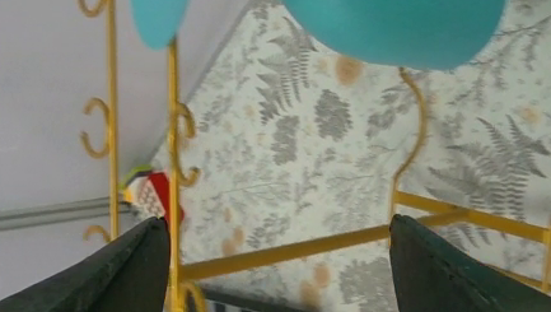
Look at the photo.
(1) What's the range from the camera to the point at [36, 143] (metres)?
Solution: Around 0.864 metres
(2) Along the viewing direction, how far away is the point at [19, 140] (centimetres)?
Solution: Around 84.0 centimetres
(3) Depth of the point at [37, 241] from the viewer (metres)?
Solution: Around 1.040 metres
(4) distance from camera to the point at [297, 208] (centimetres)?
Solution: Around 69.8 centimetres
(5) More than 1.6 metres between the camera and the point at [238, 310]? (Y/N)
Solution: N
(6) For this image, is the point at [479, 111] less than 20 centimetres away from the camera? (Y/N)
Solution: N
